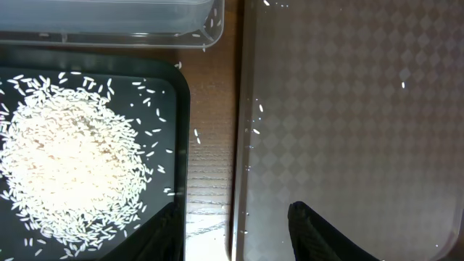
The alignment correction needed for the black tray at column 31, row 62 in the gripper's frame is 14.9 cm to the left and 4.2 cm up.
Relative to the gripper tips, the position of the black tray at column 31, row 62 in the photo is higher.
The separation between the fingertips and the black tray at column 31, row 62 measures 18.8 cm.
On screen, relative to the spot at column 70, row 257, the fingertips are higher.
